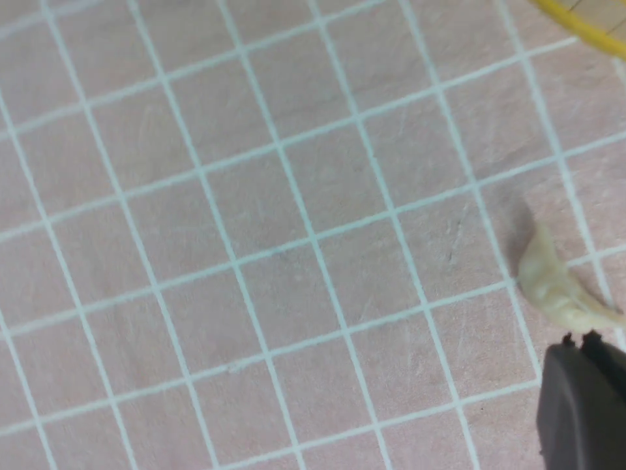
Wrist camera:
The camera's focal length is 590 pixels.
Give me the depth of the point at (493, 283).

26.9 cm

If I'm looking through this camera, how far away is the point at (199, 134)?

28.4 cm

For the log: distance between the point at (336, 328) and the point at (169, 175)?

10.7 cm

